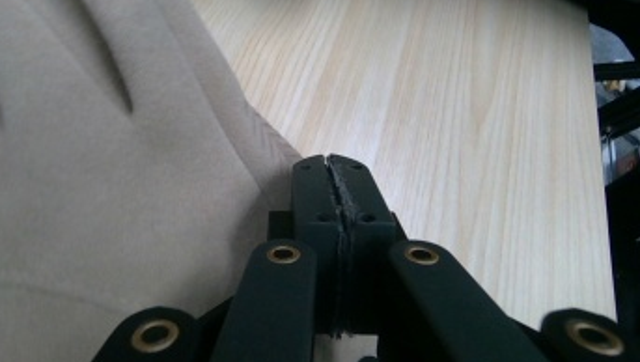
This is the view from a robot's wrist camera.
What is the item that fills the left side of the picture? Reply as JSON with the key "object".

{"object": "beige cloth"}

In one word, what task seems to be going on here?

Folding

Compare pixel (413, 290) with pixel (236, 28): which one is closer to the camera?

Pixel (413, 290) is closer.

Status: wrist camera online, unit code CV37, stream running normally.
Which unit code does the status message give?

Unit code CV37

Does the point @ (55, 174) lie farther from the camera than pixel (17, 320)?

Yes

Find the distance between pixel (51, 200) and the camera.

About 0.098 m.

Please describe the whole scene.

A black gripper with its two jaws closed together reaches in from the bottom of the view, over a table with a light wood grain. A piece of beige fabric with a few creases lies on the left. Past the table's right edge, some dark structures and a bit of clutter can be seen.

